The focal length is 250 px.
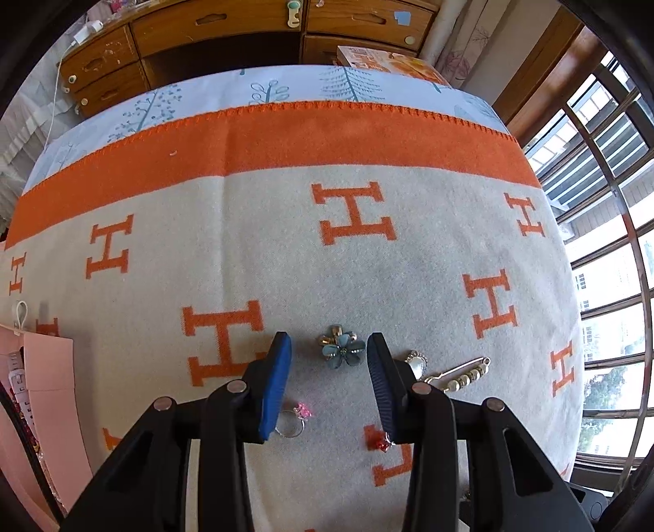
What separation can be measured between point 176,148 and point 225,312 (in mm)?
137

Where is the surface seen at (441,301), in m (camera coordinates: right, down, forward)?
(0.071, 0.015, 0.143)

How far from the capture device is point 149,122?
0.528 feet

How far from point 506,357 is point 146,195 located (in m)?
0.281

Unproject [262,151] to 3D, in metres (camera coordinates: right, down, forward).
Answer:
(-0.044, -0.088, 0.158)

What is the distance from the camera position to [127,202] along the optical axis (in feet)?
0.449

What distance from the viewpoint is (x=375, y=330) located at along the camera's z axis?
134 mm

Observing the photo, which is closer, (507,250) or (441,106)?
(507,250)

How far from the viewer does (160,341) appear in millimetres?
118

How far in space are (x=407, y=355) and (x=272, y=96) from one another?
23.3 centimetres

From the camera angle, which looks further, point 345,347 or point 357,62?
point 357,62

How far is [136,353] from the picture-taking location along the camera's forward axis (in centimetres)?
11.3

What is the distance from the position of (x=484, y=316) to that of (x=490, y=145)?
18.6cm

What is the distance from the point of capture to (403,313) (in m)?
0.139

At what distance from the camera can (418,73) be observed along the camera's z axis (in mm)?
392

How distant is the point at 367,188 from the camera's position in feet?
0.520

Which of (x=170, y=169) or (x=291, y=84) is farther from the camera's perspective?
(x=291, y=84)
